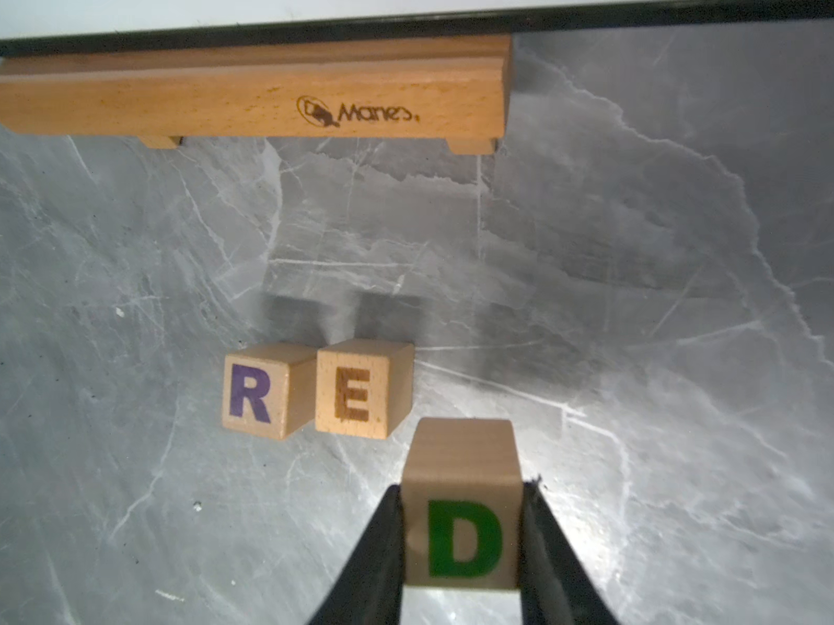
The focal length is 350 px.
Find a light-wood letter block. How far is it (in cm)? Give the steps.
Pixel: (461, 480)
Endpoints: (402, 501), (521, 504)
Apparent span = √((521 - 402)² + (504 - 501)²) = 119 px
Physical span ≈ 2.7 cm
Distance from the camera = focal length × physical span / apparent span = 350 × 2.7 / 119 = 7.9 cm
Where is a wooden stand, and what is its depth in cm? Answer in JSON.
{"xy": [427, 86], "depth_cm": 9.6}
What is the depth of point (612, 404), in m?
0.144
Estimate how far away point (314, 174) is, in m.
0.164
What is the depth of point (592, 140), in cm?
14.1
